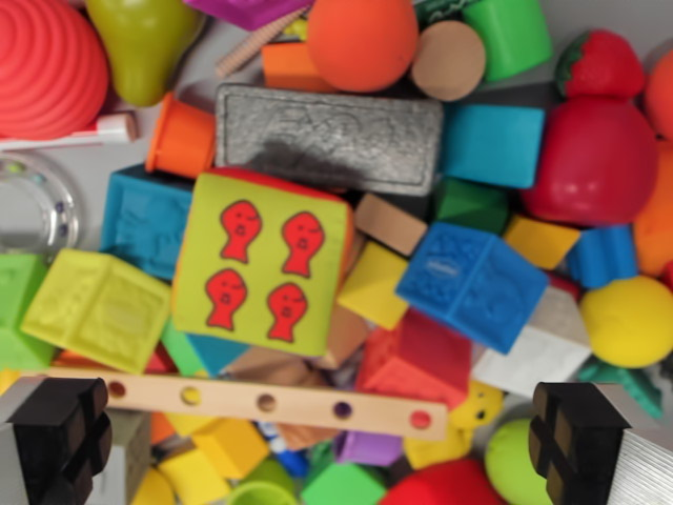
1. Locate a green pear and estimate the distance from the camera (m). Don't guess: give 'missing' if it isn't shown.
(142, 41), 0.290 meters
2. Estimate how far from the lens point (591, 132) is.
About 0.294 meters
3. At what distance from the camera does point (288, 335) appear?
About 0.256 meters
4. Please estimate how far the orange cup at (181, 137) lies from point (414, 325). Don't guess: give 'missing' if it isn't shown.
About 0.185 meters
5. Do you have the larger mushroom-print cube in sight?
No
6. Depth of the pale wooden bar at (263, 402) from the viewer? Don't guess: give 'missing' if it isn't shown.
About 0.356 meters
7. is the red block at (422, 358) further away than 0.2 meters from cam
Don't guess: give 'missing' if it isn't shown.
Yes
